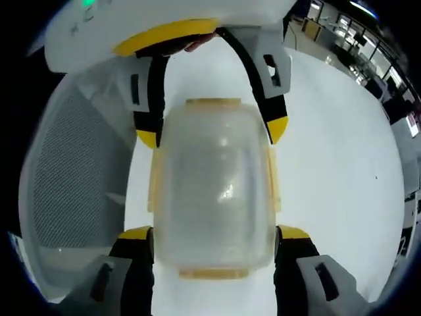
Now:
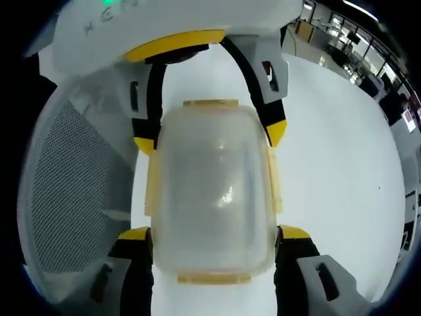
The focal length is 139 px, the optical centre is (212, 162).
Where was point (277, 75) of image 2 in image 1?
on the gripper
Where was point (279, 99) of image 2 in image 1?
on the gripper
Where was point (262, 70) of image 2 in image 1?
on the gripper
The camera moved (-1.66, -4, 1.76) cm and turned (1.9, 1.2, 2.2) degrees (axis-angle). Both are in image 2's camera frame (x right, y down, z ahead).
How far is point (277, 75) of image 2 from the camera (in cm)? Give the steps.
Same point in image 1: it moves with the camera, so can't triangulate
Estimated depth ≈ 7.2 cm
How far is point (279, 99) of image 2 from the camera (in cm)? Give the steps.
Same point in image 1: it moves with the camera, so can't triangulate
Estimated depth ≈ 8.9 cm
